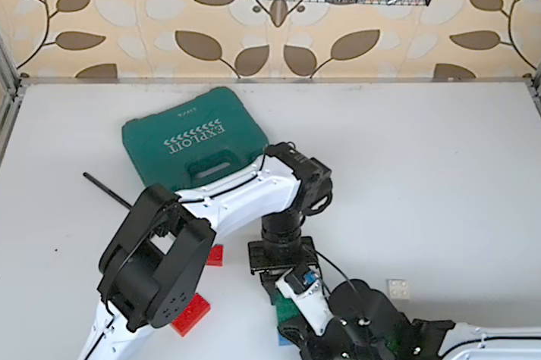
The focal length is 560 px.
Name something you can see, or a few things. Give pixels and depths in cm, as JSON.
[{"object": "black allen key", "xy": [99, 184], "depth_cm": 106.0}]
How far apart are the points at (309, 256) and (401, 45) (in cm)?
56.9
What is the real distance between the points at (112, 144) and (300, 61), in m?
0.443
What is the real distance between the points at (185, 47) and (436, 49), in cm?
53.8
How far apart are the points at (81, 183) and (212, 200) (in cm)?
53.2
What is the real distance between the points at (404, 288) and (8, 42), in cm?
93.3
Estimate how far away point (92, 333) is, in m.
0.616
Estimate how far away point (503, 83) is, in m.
1.223
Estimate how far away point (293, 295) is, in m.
0.761
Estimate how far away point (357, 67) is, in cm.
123.6
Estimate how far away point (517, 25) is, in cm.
114.4
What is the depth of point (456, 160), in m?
1.098
